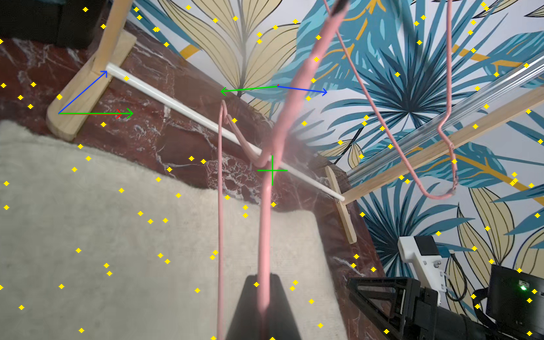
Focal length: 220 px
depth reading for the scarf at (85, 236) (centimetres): 17.3
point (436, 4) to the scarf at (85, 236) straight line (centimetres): 68.3
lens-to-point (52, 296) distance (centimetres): 14.6
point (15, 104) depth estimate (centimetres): 20.0
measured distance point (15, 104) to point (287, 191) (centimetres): 41.3
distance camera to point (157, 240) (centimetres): 21.2
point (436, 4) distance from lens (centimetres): 45.9
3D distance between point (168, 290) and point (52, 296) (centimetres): 8.1
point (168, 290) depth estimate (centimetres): 19.9
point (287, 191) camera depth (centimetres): 47.8
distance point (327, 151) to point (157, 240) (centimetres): 63.5
